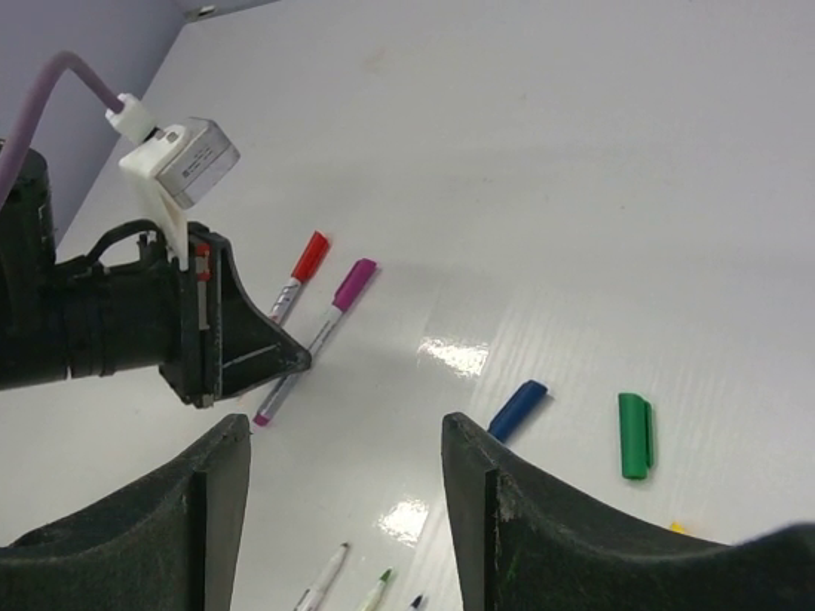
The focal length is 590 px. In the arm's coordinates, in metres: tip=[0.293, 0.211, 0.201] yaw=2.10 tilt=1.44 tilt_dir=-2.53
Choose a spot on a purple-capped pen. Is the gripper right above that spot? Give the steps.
Purple-capped pen: at (361, 273)
Spot straight below the gripper: (544, 554)
Error right in the image ~ -0.093 m
Error up in the image ~ 0.202 m
Image right, in the arm's axes = (cos(yaw), sin(yaw)) = (cos(2.10), sin(2.10)) = (-0.505, 0.863)
Image up, in the arm's axes = (-sin(yaw), cos(yaw)) = (-0.863, -0.505)
Move = error right * image right + error up * image up = -0.093 * (-0.505, 0.863) + 0.202 * (-0.863, -0.505) = (-0.127, -0.182) m
New position = tip + move = (0.293, 0.211) + (-0.127, -0.182) = (0.166, 0.029) m
Length of the move = sqrt((-0.127)**2 + (-0.182)**2) = 0.222 m
Lined up (within 0.02 m)? 0.222 >= 0.02, so no
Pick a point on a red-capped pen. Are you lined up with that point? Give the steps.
Red-capped pen: at (318, 245)
Spot straight below the gripper: (544, 554)
Error right in the image ~ -0.128 m
Error up in the image ~ 0.241 m
Image right, in the arm's axes = (cos(yaw), sin(yaw)) = (cos(2.10), sin(2.10)) = (-0.505, 0.863)
Image up, in the arm's axes = (-sin(yaw), cos(yaw)) = (-0.863, -0.505)
Move = error right * image right + error up * image up = -0.128 * (-0.505, 0.863) + 0.241 * (-0.863, -0.505) = (-0.143, -0.232) m
New position = tip + move = (0.293, 0.211) + (-0.143, -0.232) = (0.150, -0.021) m
Length of the move = sqrt((-0.143)**2 + (-0.232)**2) = 0.273 m
Lined up (within 0.02 m)? 0.273 >= 0.02, so no
